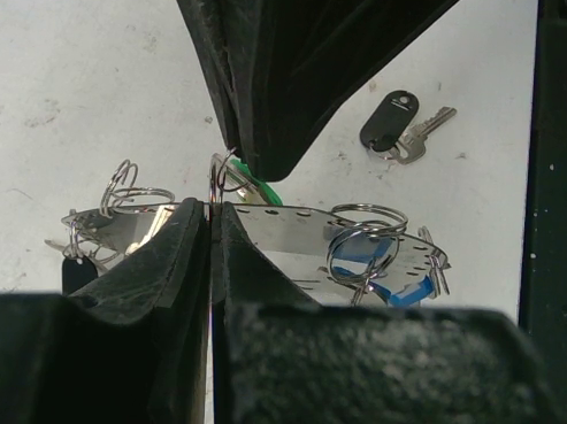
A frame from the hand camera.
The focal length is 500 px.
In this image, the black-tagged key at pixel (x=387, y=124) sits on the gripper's right.
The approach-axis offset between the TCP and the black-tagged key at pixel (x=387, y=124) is 0.128 m.
